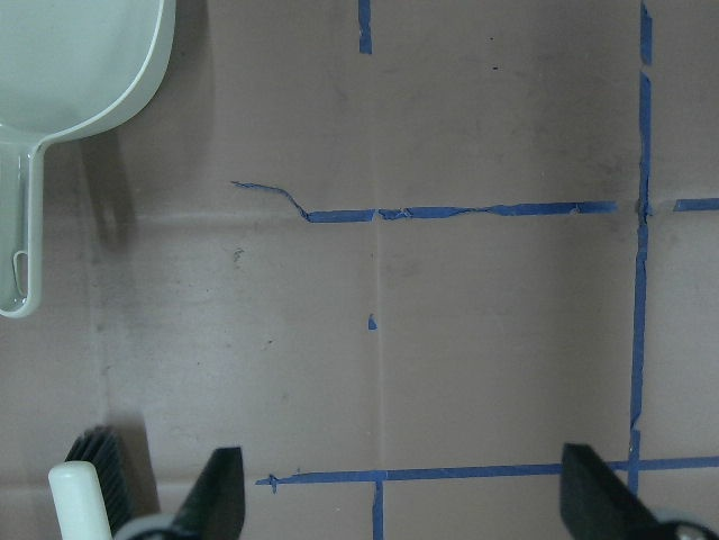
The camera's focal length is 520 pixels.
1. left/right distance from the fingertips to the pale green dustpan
left by 24.7 cm
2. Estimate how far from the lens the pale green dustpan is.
43.7 cm
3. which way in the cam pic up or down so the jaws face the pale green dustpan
up
